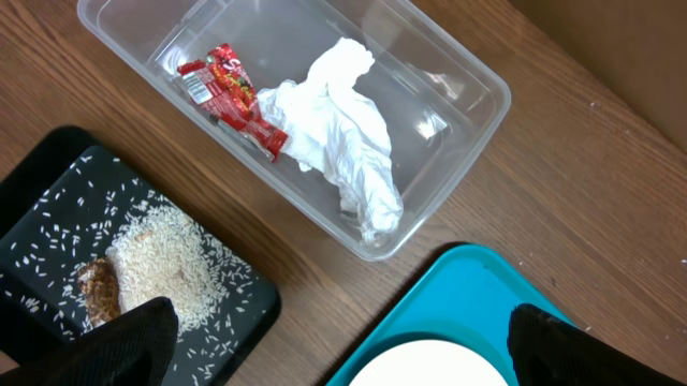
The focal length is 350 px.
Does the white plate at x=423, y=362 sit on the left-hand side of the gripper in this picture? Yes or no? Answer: no
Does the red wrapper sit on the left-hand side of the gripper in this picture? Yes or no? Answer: yes
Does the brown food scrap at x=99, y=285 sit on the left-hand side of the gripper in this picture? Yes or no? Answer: yes
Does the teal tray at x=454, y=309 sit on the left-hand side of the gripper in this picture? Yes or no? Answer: no
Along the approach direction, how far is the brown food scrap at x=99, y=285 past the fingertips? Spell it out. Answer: eighteen centimetres
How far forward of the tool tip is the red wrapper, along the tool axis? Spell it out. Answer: twenty-nine centimetres
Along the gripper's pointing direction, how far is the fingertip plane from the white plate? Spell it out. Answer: seventeen centimetres
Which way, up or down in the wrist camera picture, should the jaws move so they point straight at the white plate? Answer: down
